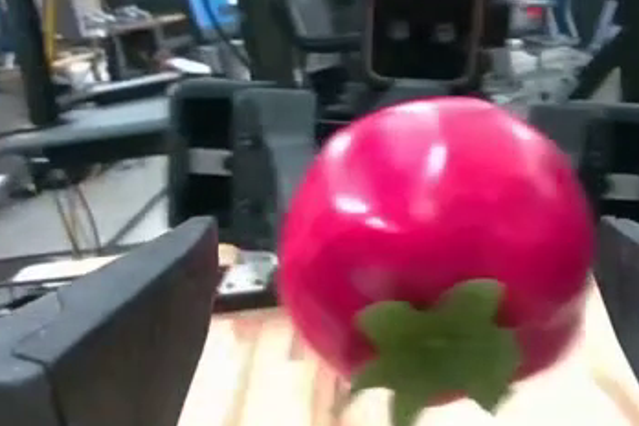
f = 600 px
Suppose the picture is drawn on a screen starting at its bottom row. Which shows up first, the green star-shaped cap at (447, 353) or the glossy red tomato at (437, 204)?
The green star-shaped cap
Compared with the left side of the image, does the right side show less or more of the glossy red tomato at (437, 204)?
More
